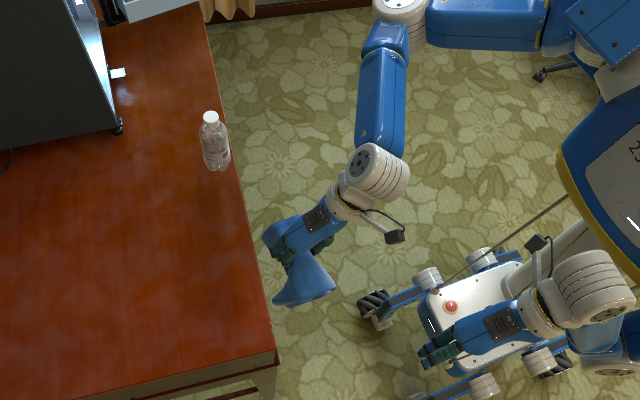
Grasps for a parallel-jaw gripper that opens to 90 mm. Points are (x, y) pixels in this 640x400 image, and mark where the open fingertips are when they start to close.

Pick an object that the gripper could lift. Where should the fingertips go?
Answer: [[197, 130], [228, 129]]

